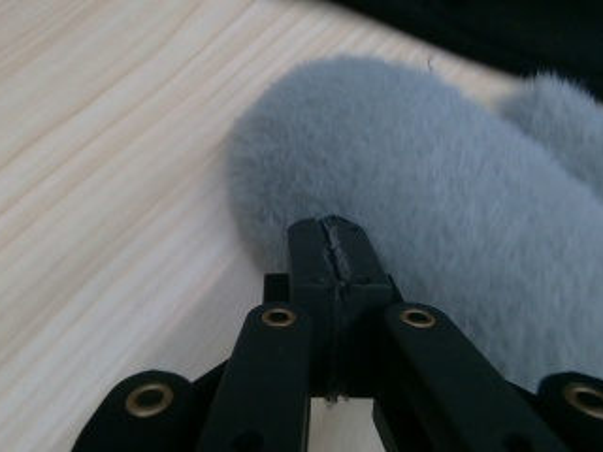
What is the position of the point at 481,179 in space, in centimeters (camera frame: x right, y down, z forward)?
(4.9, -1.3, 11.3)

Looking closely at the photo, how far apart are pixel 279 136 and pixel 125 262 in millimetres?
62

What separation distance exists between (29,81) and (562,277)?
0.611 feet

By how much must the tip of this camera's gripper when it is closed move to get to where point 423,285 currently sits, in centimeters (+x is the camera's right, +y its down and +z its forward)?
(2.4, 0.7, -1.4)

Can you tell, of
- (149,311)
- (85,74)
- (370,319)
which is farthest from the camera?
(85,74)

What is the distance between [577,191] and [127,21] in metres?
0.172

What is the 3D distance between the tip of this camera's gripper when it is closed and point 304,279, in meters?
0.034

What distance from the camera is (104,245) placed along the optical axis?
0.128 meters

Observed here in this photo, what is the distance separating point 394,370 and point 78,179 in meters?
0.121

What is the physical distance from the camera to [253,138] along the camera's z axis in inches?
5.06

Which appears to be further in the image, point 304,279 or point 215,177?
point 215,177

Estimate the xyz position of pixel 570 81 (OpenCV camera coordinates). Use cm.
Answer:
(9.8, -5.3, 15.2)

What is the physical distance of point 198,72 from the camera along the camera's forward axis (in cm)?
15.5

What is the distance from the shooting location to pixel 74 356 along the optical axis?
115 mm

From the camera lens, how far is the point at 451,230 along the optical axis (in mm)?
105

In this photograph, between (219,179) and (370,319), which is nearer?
(370,319)

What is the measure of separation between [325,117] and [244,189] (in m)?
0.032

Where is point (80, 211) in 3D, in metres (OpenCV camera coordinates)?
(-0.073, -0.005, 0.132)

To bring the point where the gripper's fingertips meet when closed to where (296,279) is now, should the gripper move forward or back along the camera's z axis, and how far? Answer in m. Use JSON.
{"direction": "back", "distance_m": 0.033}

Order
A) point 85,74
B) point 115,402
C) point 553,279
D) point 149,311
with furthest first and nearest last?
point 85,74, point 149,311, point 553,279, point 115,402

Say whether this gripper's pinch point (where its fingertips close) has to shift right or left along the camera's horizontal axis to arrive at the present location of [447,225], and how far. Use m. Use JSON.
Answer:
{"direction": "right", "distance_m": 0.032}

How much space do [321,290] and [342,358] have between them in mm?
14

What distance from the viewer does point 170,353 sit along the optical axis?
11.6 cm

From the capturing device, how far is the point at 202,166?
0.140m

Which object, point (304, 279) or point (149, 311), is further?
point (149, 311)

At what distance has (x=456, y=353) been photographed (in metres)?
0.063

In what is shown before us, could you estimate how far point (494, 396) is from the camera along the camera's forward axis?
0.175 feet
